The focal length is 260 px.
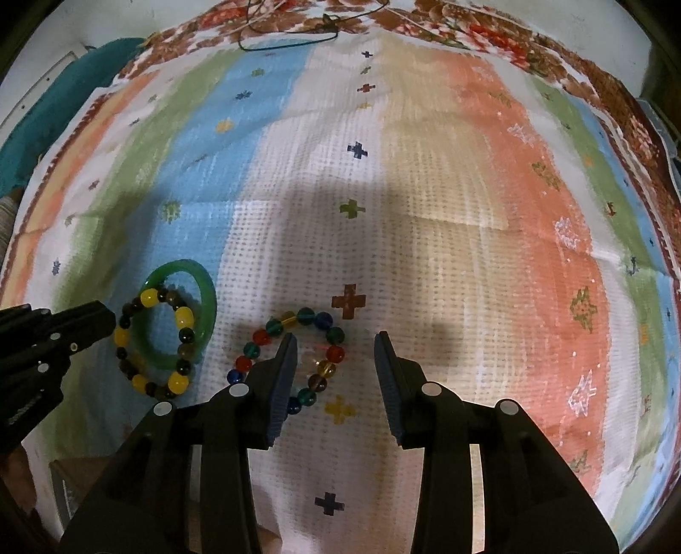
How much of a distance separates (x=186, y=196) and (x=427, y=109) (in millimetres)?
240

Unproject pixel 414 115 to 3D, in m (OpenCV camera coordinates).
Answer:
(0.071, -0.155, 0.208)

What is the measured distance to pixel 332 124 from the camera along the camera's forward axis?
0.634ft

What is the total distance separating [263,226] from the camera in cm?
16.3

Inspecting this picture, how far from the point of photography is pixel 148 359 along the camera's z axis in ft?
0.444

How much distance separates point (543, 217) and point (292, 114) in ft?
0.799

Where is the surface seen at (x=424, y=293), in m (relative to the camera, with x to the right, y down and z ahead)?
(0.048, 0.008, 0.144)

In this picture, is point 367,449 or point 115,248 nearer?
point 367,449

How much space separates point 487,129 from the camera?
0.676 ft

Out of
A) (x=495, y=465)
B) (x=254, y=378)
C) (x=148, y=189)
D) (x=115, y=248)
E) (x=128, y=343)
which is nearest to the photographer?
(x=495, y=465)

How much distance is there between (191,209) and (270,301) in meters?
0.102

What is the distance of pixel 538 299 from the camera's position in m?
0.141

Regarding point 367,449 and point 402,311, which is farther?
point 402,311

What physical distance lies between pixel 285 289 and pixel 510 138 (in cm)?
26.7

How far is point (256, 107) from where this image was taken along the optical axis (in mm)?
221

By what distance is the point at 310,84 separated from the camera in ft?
0.767

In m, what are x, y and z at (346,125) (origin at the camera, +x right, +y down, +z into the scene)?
(0.005, -0.128, 0.193)

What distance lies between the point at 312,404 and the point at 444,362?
74 mm

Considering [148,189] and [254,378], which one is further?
[148,189]

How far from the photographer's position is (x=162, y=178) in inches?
7.52

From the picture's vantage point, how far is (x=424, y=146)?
188 millimetres

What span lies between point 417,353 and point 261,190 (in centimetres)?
14.7

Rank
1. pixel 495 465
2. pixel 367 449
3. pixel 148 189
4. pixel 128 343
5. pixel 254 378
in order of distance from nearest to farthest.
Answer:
1. pixel 495 465
2. pixel 254 378
3. pixel 367 449
4. pixel 128 343
5. pixel 148 189
